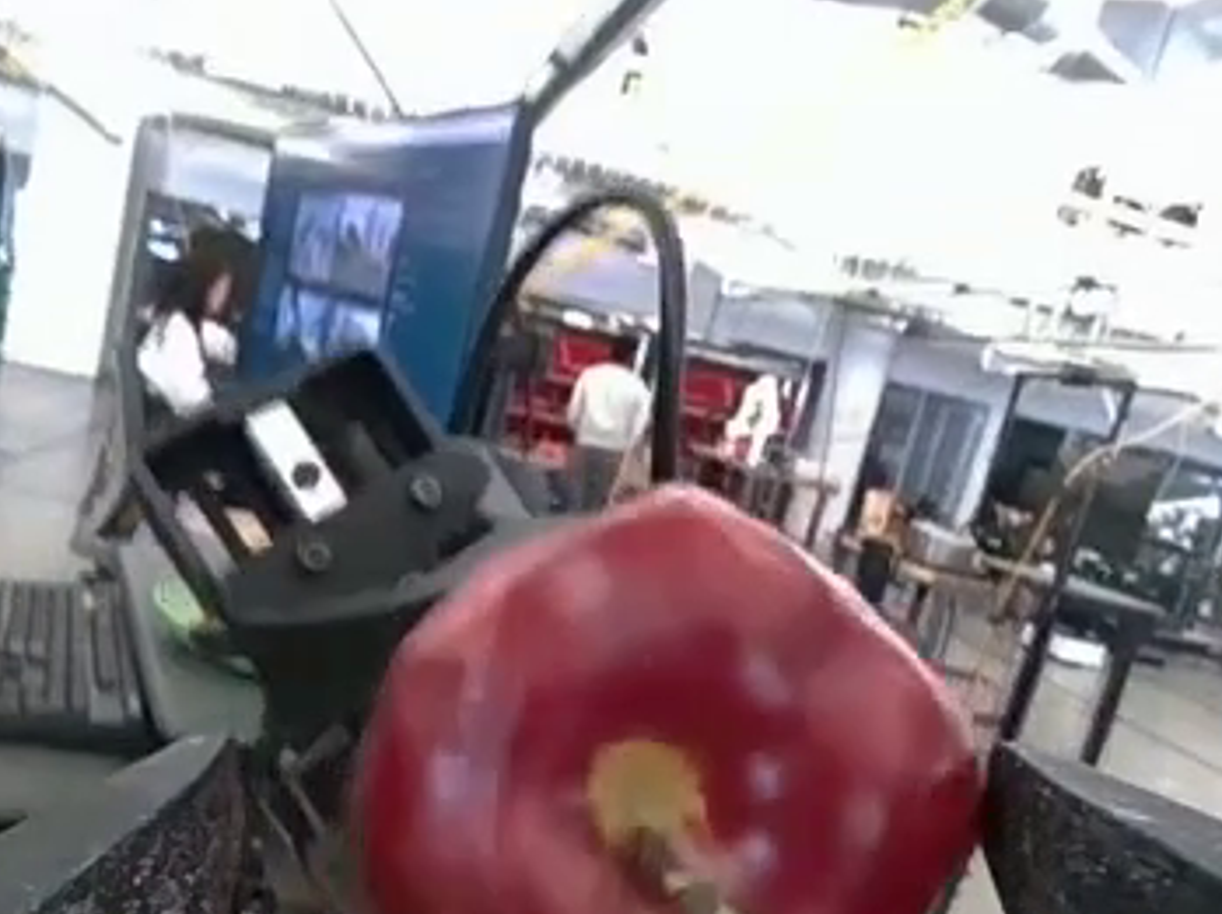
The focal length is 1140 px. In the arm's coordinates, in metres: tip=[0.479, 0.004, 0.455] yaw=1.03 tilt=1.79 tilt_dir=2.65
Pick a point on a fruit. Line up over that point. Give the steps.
Fruit: at (656, 800)
Where the gripper would land: (617, 789)
Error right in the picture ≈ 0.002 m
Error up in the picture ≈ -0.008 m
Picture right, in the arm's axes = (cos(yaw), sin(yaw)) = (cos(1.03), sin(1.03)) = (0.515, 0.857)
Picture up, in the arm's axes = (-sin(yaw), cos(yaw)) = (-0.857, 0.515)
Move = error right * picture right + error up * picture up = 0.002 * (0.515, 0.857) + (-0.008) * (-0.857, 0.515) = (0.008, -0.002) m
New position = tip + move = (0.479, 0.004) + (0.008, -0.002) = (0.487, 0.002) m
Distance to move = sqrt(0.008^2 + (-0.002)^2) = 0.008 m
Already lined up (within 0.02 m)? 0.008 < 0.02, so yes
